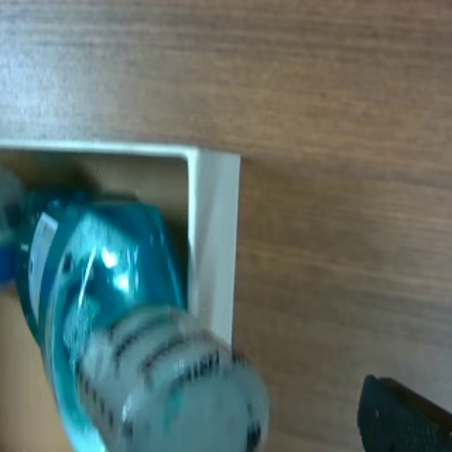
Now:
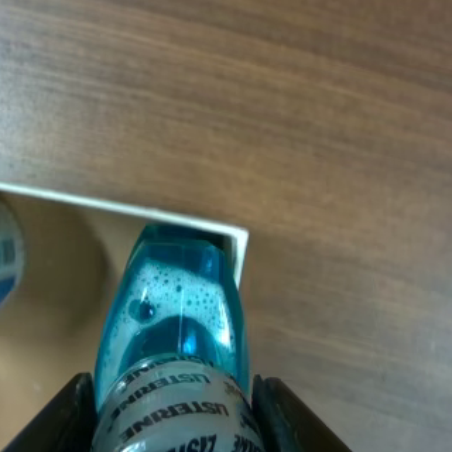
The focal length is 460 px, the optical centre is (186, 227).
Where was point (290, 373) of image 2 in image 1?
[342, 313]
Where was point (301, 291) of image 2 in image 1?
[341, 220]
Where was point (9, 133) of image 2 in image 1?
[13, 97]
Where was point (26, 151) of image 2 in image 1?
[32, 112]
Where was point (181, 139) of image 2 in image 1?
[184, 69]
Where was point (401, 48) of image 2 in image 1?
out of view
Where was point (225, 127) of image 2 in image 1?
[230, 47]
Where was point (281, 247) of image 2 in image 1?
[312, 173]
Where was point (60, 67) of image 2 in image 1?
[50, 17]
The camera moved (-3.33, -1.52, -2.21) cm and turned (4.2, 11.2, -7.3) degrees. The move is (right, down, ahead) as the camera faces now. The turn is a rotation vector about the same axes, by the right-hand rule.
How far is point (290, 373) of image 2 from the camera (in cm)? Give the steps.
Same point in image 1: (342, 313)
Lens distortion: small
Corrected for the turn = (342, 313) rotated by (-4.2, -11.2, 7.3) degrees = (235, 357)
Disparity in x = 235 - 290 = -55 px
Pixels from centre = 235 - 186 = 49 px
Depth = (focal length * move right - pixels from centre * move ahead) / disparity = (460 * (-3.33) - 49 * (-2.21)) / (-55) = (-1531.8 - (-108.29)) / (-55) = -1423.51 / (-55) = 25.9 cm
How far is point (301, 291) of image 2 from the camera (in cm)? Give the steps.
Same point in image 1: (341, 220)
Lens distortion: small
Corrected for the turn = (341, 220) rotated by (-4.2, -11.2, 7.3) degrees = (244, 267)
Disparity in x = 244 - 301 = -57 px
Pixels from centre = 244 - 186 = 58 px
Depth = (focal length * move right - pixels from centre * move ahead) / disparity = (460 * (-3.33) - 58 * (-2.21)) / (-57) = (-1531.8 - (-128.18)) / (-57) = -1403.62 / (-57) = 24.6 cm
